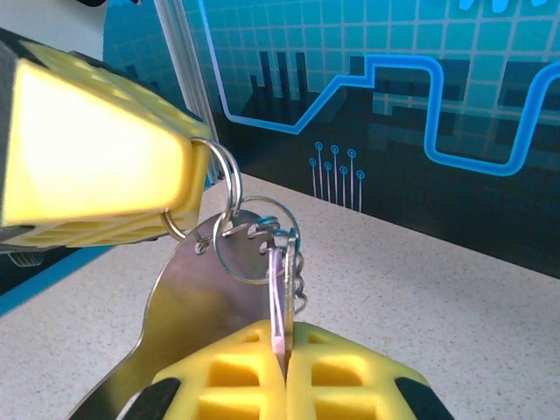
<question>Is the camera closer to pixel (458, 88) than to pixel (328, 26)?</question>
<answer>yes</answer>
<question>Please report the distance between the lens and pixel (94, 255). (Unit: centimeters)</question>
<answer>Looks like 70.4 centimetres.</answer>
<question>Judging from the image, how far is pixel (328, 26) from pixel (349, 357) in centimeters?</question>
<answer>About 56.2 centimetres.</answer>
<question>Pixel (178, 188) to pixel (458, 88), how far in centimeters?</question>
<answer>I get 48.5 centimetres.</answer>
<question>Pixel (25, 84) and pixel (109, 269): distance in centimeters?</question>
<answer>It comes to 65.6 centimetres.</answer>
